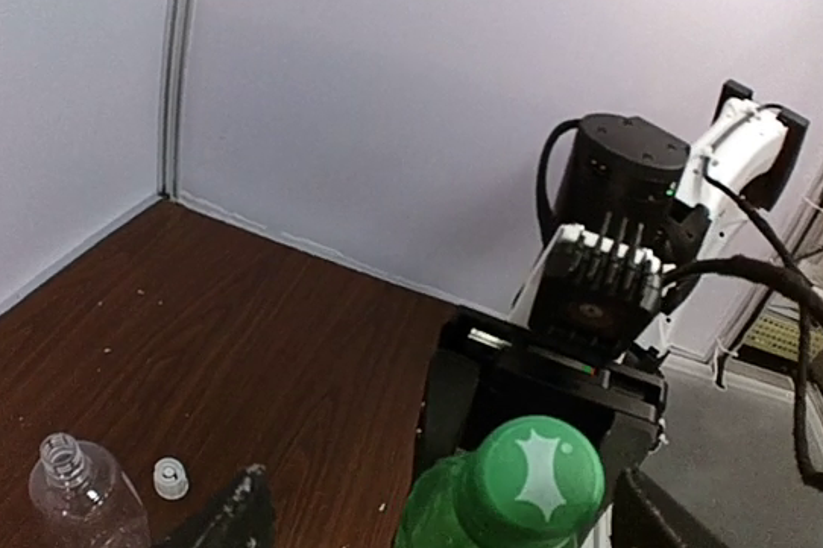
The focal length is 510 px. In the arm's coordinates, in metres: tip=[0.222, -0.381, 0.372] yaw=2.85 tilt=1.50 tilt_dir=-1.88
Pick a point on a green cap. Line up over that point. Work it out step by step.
Green cap: pixel (530, 492)
Where the gripper would land: below the image
Error right in the image ≈ 0.019 m
Error up in the image ≈ 0.003 m
Image right, in the arm's axes = (cos(yaw), sin(yaw)) = (cos(2.85), sin(2.85)) = (-0.958, 0.287)
Image up, in the arm's axes = (-sin(yaw), cos(yaw)) = (-0.287, -0.958)
Move = error right · image right + error up · image up = 0.019 · (-0.958, 0.287) + 0.003 · (-0.287, -0.958) = (-0.019, 0.003) m
New position = tip + move = (0.222, -0.381) + (-0.019, 0.003) = (0.203, -0.378) m
Length of the move = √((-0.019)² + 0.003²) = 0.019 m
Lined up to begin with (within 0.02 m)? 0.019 < 0.02, so yes
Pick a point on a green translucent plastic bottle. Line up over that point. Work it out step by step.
Green translucent plastic bottle: pixel (500, 515)
Where the gripper would land: below the image
Error right in the image ≈ 0.013 m
Error up in the image ≈ -0.002 m
Image right, in the arm's axes = (cos(yaw), sin(yaw)) = (cos(2.85), sin(2.85)) = (-0.958, 0.287)
Image up, in the arm's axes = (-sin(yaw), cos(yaw)) = (-0.287, -0.958)
Move = error right · image right + error up · image up = 0.013 · (-0.958, 0.287) + (-0.002) · (-0.287, -0.958) = (-0.012, 0.006) m
New position = tip + move = (0.222, -0.381) + (-0.012, 0.006) = (0.210, -0.375) m
Length of the move = √((-0.012)² + 0.006²) = 0.013 m
Lined up to begin with (within 0.02 m)? 0.013 < 0.02, so yes
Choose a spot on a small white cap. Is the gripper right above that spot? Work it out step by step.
Small white cap: pixel (169, 471)
Where the gripper would land: below the image
Error right in the image ≈ -0.174 m
Error up in the image ≈ 0.176 m
Image right, in the arm's axes = (cos(yaw), sin(yaw)) = (cos(2.85), sin(2.85)) = (-0.958, 0.287)
Image up, in the arm's axes = (-sin(yaw), cos(yaw)) = (-0.287, -0.958)
Move = error right · image right + error up · image up = -0.174 · (-0.958, 0.287) + 0.176 · (-0.287, -0.958) = (0.116, -0.219) m
New position = tip + move = (0.222, -0.381) + (0.116, -0.219) = (0.338, -0.600) m
Length of the move = √(0.116² + (-0.219)²) = 0.248 m
Lined up (within 0.02 m)? 0.248 ≥ 0.02, so no
